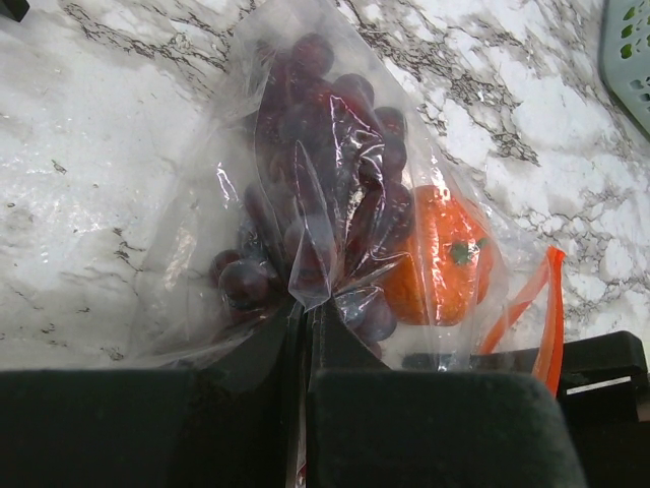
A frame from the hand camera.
### How far off is the orange at (442, 264) from whoever took this picture? No need to be exact.
201 mm.

### Checking: how far is the spot at pixel (177, 109) from my camera right now? No need to be exact.
184 mm.

### whether the spot at pixel (190, 350) is farther from the viewer than the spot at pixel (524, 68)
No.

### How far back from the lens is the spot at pixel (505, 109)? No need to be exact.
326 mm.

### Where along the depth axis is the spot at pixel (124, 63), counting from the camera? No need to be exact.
173 mm.

### If I'm looking through this camera, how far away is the spot at pixel (114, 110)? No need to be exact.
170 mm.

### The spot at pixel (547, 78): less than 800 mm from camera?
Yes.

